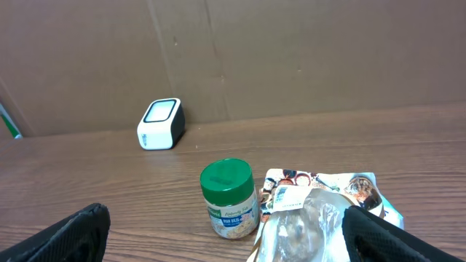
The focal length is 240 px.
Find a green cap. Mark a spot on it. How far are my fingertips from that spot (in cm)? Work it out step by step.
Where the fingertips would meet: pixel (230, 216), depth ≈ 9.5 cm
Green cap: pixel (227, 182), depth ≈ 27.7 cm
Forward = object depth - fingertip depth = 27.7 - 9.5 = 18.2 cm
Right of the fingertips ≈ -0.4 cm
Down from the fingertips ≈ 2.6 cm
Distance = √(forward² + right² + down²) = √(18.2² + (-0.4)² + 2.6²) = 18.4 cm
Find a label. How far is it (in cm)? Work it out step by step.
Position in the image: (235, 218)
Edge pixels: (211, 221), (258, 212)
Size in pixels = √((258 - 211)² + (221 - 212)²) = 48 px
True size ≈ 6.0 cm
Depth = focal length · true size / size in pixels = 240 · 6.0 / 48 = 30.0 cm
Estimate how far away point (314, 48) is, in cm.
53.1
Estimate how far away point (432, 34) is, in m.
0.47
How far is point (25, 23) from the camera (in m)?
0.66
